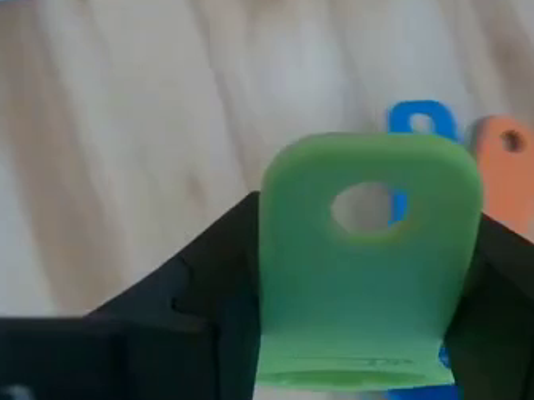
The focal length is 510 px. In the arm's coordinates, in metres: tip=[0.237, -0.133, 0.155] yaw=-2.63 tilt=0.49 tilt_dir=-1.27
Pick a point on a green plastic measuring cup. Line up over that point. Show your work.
Green plastic measuring cup: pixel (369, 256)
Spot straight below the gripper: (339, 215)
Offset right in the picture ≈ -0.002 m
Offset up in the picture ≈ -0.006 m
Picture right, in the arm's axes = (cos(yaw), sin(yaw)) = (cos(-2.63), sin(-2.63)) = (-0.872, -0.490)
Picture up, in the arm's axes = (-sin(yaw), cos(yaw)) = (0.490, -0.872)
Move = offset right × picture right + offset up × picture up = -0.002 × (-0.872, -0.490) + (-0.006) × (0.490, -0.872) = (-0.001, 0.006) m
Goal = tip + move = (0.237, -0.133) + (-0.001, 0.006) = (0.236, -0.127) m
Length of the move = √((-0.001)² + 0.006²) = 0.006 m
Already lined up (within 0.02 m)? 0.006 < 0.02, so yes
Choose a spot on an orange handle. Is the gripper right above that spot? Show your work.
Orange handle: pixel (507, 162)
Spot straight below the gripper: (339, 215)
Offset right in the picture ≈ 0.092 m
Offset up in the picture ≈ 0.016 m
Picture right, in the arm's axes = (cos(yaw), sin(yaw)) = (cos(-2.63), sin(-2.63)) = (-0.872, -0.490)
Picture up, in the arm's axes = (-sin(yaw), cos(yaw)) = (0.490, -0.872)
Move = offset right × picture right + offset up × picture up = 0.092 × (-0.872, -0.490) + 0.016 × (0.490, -0.872) = (-0.072, -0.059) m
Goal = tip + move = (0.237, -0.133) + (-0.072, -0.059) = (0.165, -0.192) m
Length of the move = √((-0.072)² + (-0.059)²) = 0.093 m
Lined up (within 0.02 m)? 0.093 ≥ 0.02, so no
